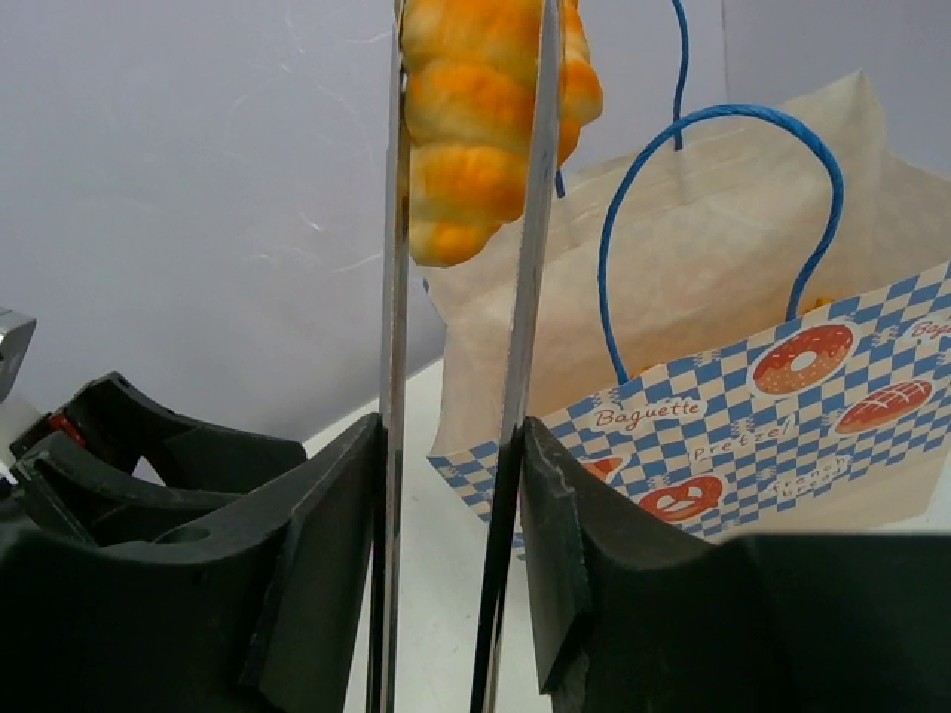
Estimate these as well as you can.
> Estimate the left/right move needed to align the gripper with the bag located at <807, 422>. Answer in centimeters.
17.4 centimeters to the right
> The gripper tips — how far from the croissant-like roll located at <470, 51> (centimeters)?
9.2 centimeters
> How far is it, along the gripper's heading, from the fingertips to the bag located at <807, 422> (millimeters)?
82 millimeters
